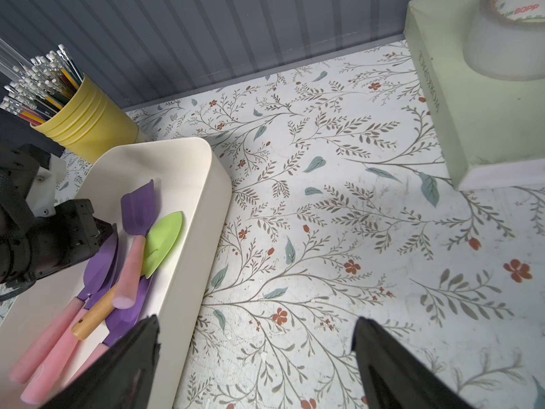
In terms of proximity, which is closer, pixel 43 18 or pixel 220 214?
pixel 220 214

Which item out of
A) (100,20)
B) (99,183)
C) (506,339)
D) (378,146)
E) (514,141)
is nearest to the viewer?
(506,339)

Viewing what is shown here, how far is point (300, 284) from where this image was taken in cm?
25.5

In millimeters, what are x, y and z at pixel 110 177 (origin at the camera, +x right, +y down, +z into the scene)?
(-276, -43, 373)

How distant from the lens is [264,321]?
25.0 centimetres

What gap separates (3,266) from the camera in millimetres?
185

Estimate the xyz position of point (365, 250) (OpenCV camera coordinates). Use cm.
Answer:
(9.7, 4.5, 24.9)

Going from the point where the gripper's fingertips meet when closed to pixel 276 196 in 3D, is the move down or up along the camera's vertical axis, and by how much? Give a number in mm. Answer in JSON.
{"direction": "up", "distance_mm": 59}

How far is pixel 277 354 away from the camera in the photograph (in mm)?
233

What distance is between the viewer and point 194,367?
0.25m

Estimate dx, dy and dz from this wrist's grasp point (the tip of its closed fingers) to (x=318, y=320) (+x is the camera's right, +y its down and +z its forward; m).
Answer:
(0.051, 0.059, 0.139)

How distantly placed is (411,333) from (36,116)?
0.54 metres

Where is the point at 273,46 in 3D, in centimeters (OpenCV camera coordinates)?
(0.0, -29.2, 45.0)

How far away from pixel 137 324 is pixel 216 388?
20.5cm

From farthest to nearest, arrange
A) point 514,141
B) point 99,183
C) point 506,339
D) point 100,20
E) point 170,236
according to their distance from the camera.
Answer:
point 100,20 → point 99,183 → point 170,236 → point 514,141 → point 506,339

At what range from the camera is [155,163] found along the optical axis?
0.39 meters

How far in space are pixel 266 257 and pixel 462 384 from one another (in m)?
0.19

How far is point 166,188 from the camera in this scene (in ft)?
1.29

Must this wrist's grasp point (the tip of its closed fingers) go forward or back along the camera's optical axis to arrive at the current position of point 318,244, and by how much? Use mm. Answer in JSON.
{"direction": "forward", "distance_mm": 171}

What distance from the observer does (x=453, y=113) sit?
241 mm

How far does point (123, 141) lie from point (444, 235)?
483 millimetres

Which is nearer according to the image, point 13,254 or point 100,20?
point 13,254

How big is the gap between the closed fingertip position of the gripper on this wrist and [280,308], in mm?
165

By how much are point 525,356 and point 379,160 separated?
195 millimetres

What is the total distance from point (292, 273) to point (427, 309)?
0.413 ft

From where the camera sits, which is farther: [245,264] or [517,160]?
[245,264]

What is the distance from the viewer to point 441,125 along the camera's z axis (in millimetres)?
263
